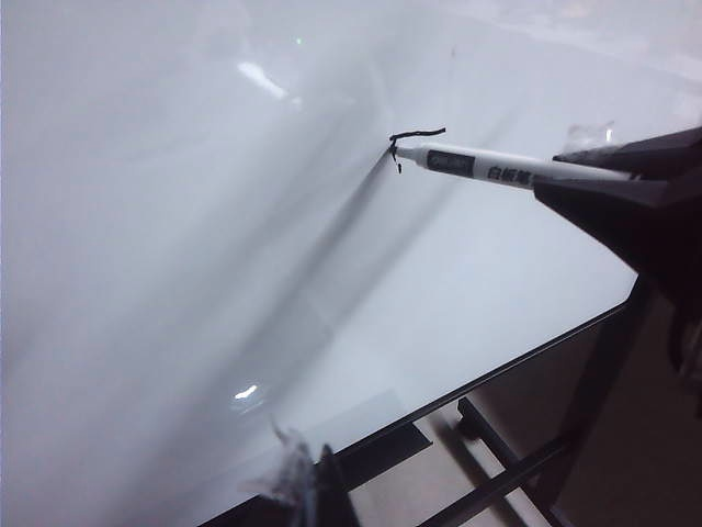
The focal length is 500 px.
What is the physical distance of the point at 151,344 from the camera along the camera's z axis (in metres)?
0.291

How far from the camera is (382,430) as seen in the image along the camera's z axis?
49.3 cm

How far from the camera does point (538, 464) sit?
842mm

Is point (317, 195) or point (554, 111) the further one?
point (554, 111)

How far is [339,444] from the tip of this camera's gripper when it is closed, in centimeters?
39.5

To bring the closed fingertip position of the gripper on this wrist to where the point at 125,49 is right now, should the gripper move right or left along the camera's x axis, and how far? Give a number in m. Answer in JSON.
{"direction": "left", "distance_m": 0.085}

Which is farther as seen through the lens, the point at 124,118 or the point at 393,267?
the point at 393,267

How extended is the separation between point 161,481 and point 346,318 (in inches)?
7.10

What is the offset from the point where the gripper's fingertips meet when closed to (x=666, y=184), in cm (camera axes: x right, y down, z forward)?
(12.6, -6.8, 9.7)

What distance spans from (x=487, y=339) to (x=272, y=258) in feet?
0.910

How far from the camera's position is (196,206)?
0.837ft

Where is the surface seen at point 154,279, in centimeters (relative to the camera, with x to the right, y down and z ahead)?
(-11.0, 0.8, 26.7)

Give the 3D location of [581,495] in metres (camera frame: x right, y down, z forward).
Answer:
(0.430, 0.448, 0.971)

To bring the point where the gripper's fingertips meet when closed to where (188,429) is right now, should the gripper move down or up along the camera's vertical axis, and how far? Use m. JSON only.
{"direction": "down", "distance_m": 0.078}

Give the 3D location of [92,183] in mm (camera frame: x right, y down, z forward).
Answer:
(-120, -36, 225)

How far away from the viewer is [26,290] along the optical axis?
237mm

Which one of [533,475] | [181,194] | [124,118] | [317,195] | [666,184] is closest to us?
[666,184]

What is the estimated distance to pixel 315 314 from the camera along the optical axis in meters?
0.346

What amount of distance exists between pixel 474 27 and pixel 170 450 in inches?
13.26

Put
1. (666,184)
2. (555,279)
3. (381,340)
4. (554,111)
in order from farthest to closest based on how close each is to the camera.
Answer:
(555,279) > (381,340) > (554,111) > (666,184)

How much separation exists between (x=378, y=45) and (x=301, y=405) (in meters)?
0.274

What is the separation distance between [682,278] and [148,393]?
0.293 metres

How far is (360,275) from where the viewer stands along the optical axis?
0.348m

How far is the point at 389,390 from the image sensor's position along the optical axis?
45.9cm

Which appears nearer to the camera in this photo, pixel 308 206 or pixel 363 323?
pixel 308 206

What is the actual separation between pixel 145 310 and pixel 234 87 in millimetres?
131

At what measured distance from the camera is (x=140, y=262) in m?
0.258
